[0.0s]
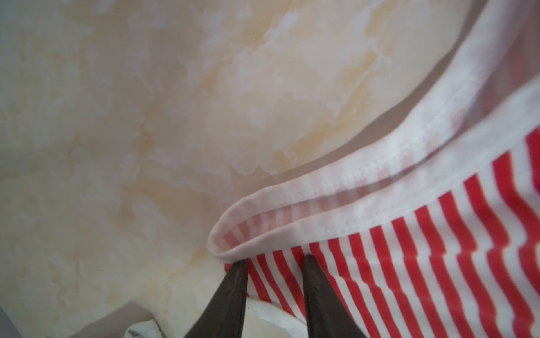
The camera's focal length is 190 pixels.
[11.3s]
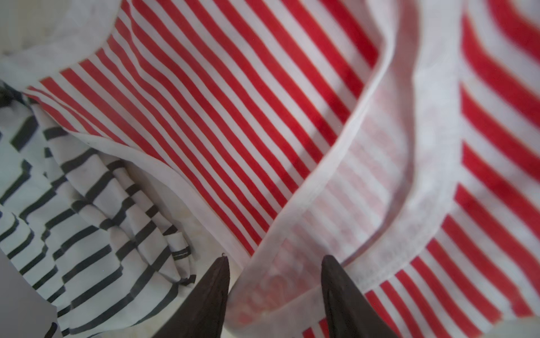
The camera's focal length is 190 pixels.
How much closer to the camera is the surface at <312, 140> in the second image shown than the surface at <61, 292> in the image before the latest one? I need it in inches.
3.7
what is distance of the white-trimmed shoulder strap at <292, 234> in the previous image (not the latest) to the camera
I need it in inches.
3.4
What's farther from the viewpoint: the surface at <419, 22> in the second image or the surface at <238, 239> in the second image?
surface at <238, 239> in the second image
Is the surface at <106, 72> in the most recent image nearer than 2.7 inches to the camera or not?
no
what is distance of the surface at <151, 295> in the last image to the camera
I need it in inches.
4.4
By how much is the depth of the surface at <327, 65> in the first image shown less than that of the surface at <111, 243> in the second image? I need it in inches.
1.2
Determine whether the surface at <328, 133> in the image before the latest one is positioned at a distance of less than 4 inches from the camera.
yes
